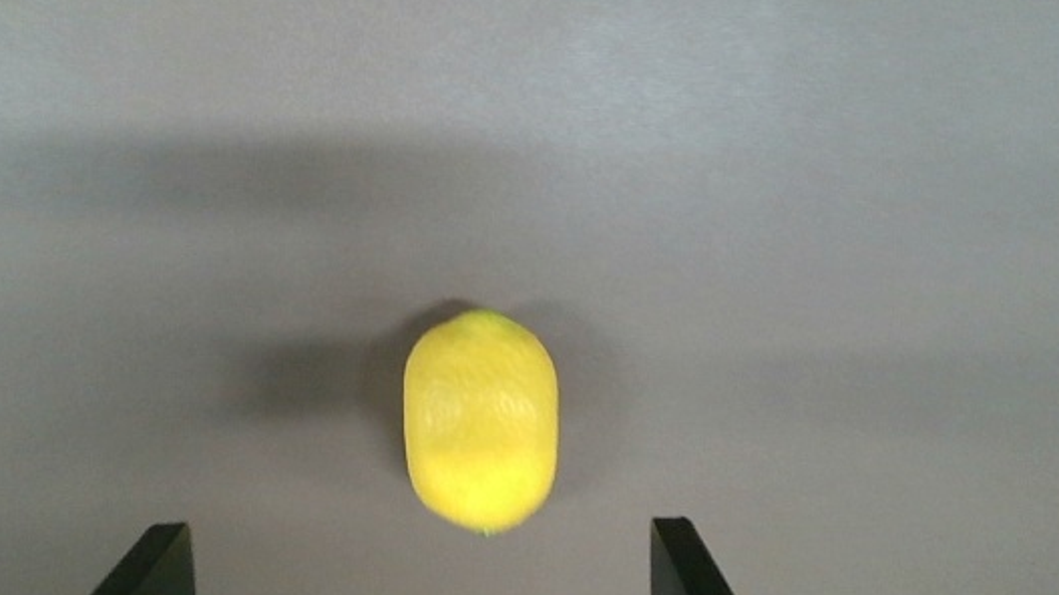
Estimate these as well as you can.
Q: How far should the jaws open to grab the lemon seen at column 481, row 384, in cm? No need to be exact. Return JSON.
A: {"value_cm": 5}
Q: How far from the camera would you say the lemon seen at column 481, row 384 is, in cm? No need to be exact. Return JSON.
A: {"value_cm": 27}
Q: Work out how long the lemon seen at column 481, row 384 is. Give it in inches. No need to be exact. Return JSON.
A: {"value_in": 3}
